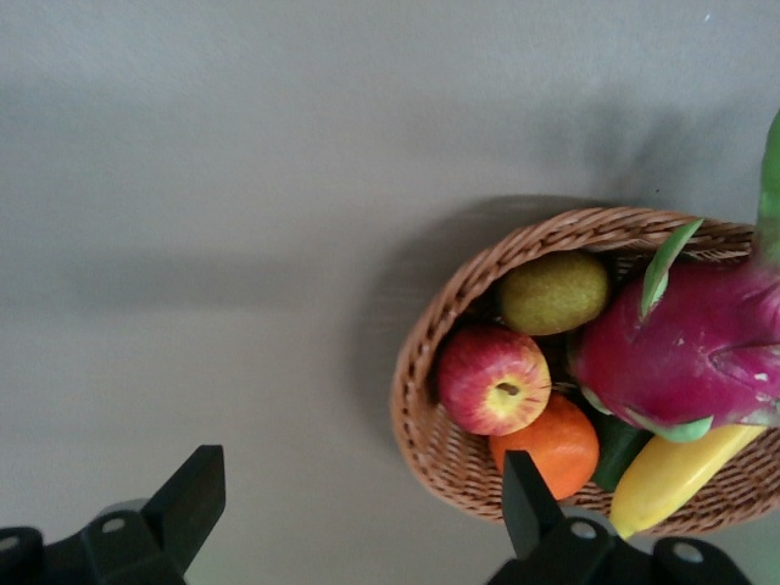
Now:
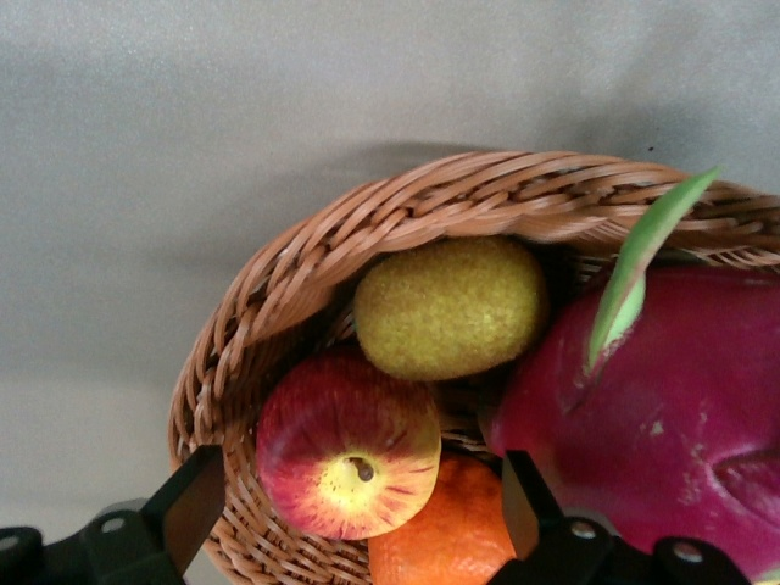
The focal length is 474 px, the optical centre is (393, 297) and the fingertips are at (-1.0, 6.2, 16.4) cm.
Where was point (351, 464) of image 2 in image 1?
[501, 388]
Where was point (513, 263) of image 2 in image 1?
[594, 265]
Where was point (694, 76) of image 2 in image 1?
[680, 150]
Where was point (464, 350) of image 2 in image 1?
[571, 314]
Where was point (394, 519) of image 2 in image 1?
[528, 419]
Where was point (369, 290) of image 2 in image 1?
[515, 285]
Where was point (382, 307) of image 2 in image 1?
[526, 294]
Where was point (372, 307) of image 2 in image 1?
[519, 294]
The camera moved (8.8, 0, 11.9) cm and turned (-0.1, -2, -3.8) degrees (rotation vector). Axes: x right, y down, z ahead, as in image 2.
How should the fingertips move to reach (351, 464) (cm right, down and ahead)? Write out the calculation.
Same point in image 1: (501, 388)
Lens distortion: small
With the camera's turn undone = (501, 388) rotated by (0.1, 2, 3.8) degrees = (512, 395)
Disparity in x = 512 - 351 = 161 px
Pixels from centre = 512 - 393 = 119 px
Depth = (focal length * move right - pixels from centre * move ahead) / disparity = (474 * 8.8 - 119 * 11.9) / 161 = (4171.2 - 1416.1) / 161 = 2755.1 / 161 = 17.1 cm
Right of the camera = (x - centre x) * depth / focal length = (351 - 393) * 17.1 / 474 = -1.5 cm
Down from the camera = (y - centre y) * depth / focal length = (464 - 297) * 17.1 / 474 = 6.0 cm
Offset = (right, down, depth) - fingertips = (-1.5, 6.0, 17.1) - (-1.0, 6.2, 16.4) = (-0.5, -0.2, 0.7) cm
Between the fingers? maybe
